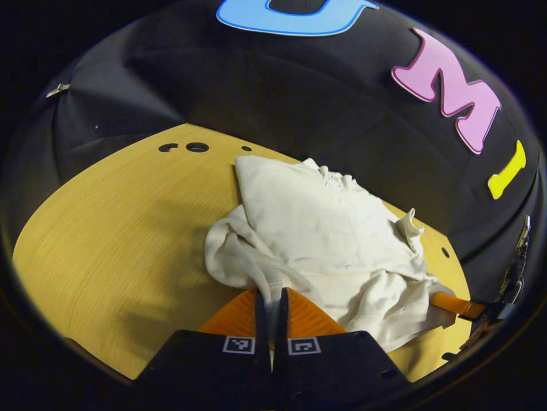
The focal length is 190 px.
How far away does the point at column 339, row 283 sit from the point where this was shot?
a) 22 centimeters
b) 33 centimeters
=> a
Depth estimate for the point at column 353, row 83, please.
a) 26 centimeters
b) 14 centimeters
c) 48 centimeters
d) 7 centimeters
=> a
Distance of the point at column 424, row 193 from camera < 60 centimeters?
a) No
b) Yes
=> b
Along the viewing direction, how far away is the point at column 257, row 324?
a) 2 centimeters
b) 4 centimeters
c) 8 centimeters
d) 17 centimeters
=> c
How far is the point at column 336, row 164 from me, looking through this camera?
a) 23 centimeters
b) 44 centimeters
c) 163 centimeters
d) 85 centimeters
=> b
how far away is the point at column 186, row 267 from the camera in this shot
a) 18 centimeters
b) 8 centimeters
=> a
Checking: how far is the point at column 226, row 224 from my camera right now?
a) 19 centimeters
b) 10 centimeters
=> a
